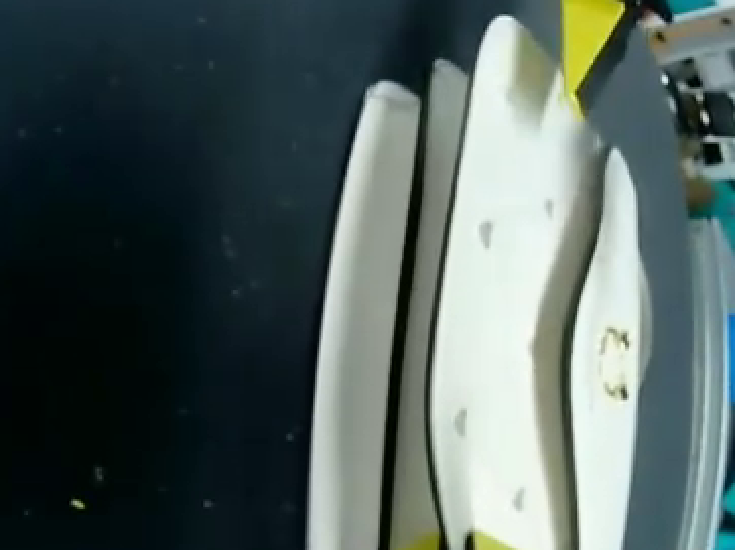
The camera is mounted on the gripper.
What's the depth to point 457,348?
0.099 meters
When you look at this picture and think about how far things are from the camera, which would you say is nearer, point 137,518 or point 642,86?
Point 137,518
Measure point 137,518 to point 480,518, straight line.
0.093 meters
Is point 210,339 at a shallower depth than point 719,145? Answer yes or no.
Yes
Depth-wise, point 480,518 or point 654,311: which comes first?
Point 480,518
